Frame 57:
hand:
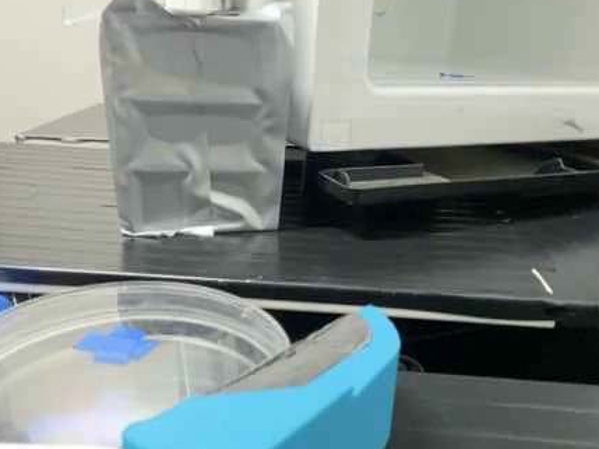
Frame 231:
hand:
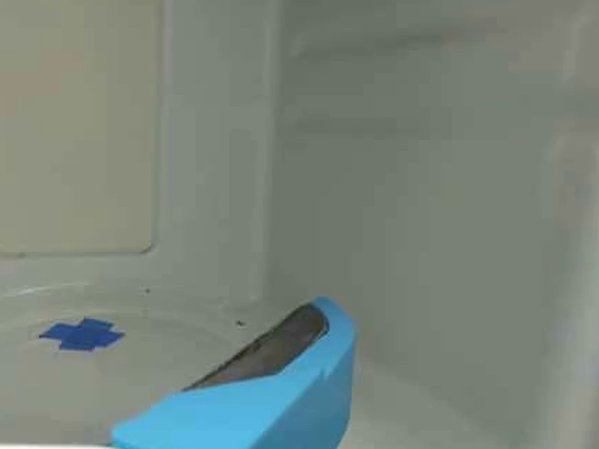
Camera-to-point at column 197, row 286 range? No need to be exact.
It's about 17 inches away.
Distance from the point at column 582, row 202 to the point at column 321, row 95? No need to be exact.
I get 8 inches.
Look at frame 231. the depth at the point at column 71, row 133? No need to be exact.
I'd say 15 inches.
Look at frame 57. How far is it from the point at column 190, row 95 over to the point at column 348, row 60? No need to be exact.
Straight line: 4 inches.
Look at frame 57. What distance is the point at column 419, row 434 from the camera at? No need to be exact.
Looks like 7 inches.
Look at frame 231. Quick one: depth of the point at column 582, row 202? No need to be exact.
Its depth is about 9 inches.
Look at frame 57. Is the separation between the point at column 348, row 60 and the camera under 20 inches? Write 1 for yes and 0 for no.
1
